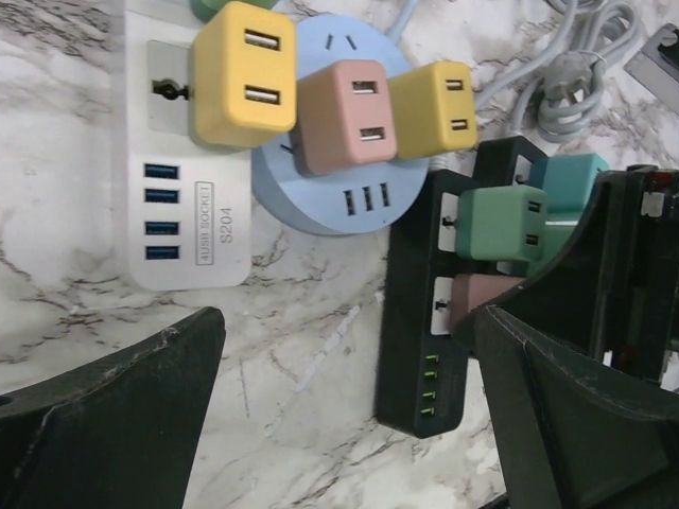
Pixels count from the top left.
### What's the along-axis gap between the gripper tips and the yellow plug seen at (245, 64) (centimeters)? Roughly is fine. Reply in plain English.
Measured along the approach axis, the fingertips are short of the yellow plug seen at (245, 64) by 6 cm.

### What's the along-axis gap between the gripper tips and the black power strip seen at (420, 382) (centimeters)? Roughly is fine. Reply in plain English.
Measured along the approach axis, the fingertips are short of the black power strip seen at (420, 382) by 3 cm.

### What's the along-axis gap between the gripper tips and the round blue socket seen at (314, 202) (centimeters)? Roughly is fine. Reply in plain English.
Measured along the approach axis, the fingertips are short of the round blue socket seen at (314, 202) by 8 cm.

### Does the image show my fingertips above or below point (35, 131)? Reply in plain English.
The fingertips appear below point (35, 131) in the image.

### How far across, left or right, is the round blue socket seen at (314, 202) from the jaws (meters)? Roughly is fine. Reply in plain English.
Seen from the wrist camera, the round blue socket seen at (314, 202) is offset from the fingertips by 0.02 m left.

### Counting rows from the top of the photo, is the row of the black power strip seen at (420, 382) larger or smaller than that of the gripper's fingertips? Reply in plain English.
The row number is larger for the black power strip seen at (420, 382).

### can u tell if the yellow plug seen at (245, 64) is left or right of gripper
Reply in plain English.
The lateral correction needed for the yellow plug seen at (245, 64) is to the left.

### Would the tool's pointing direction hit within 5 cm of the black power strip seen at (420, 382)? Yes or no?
No

